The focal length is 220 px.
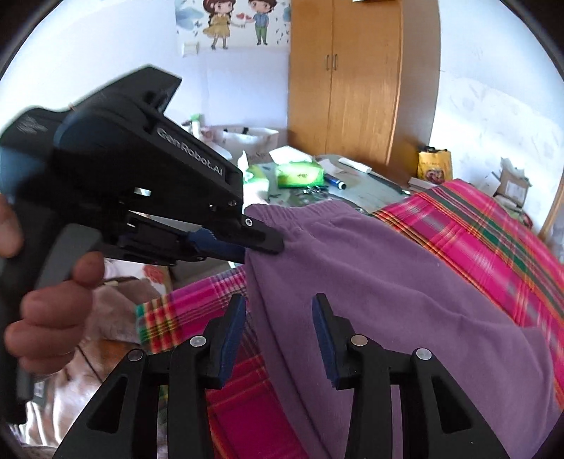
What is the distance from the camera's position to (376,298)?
14.7 centimetres

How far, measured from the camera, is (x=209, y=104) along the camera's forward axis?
3.554 feet

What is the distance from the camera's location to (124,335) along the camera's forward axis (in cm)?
37.6

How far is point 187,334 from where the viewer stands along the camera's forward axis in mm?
151

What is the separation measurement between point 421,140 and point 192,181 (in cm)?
140.2

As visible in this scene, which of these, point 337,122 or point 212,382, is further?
point 337,122

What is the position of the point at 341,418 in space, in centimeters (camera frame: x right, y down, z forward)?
(3.5, 10.4, 9.4)

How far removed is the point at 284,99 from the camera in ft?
4.27

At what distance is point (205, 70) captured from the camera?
91.9 cm

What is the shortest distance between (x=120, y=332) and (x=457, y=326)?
23.41 inches

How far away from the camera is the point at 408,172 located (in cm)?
109.7

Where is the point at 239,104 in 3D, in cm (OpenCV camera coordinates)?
(-27.5, -89.3, 118.5)

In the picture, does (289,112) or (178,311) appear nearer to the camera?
(178,311)

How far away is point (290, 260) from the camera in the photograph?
0.16 m

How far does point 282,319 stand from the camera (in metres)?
0.13

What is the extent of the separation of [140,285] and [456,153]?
67.23 inches

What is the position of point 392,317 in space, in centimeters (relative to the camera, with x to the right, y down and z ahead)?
(8.1, 5.5, 13.8)

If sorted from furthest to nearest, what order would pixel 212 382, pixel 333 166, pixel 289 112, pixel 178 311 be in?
pixel 289 112, pixel 333 166, pixel 178 311, pixel 212 382

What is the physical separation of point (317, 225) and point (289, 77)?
1486 millimetres

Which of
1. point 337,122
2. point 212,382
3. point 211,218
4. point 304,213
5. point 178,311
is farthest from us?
point 337,122

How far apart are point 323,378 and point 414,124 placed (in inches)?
49.36

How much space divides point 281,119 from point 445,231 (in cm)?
145.2

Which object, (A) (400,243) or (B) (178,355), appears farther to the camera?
(A) (400,243)
